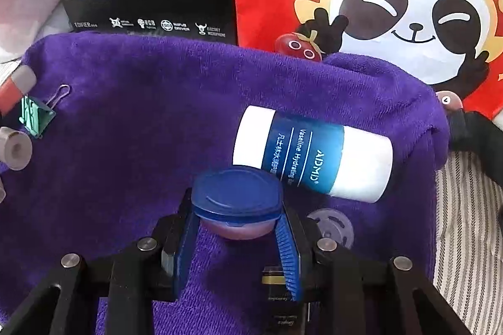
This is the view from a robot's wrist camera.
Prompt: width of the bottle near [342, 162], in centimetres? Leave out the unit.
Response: 3.1

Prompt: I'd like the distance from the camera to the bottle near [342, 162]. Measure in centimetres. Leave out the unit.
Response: 10.6

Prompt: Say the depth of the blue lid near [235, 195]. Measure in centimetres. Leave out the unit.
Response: 9.9

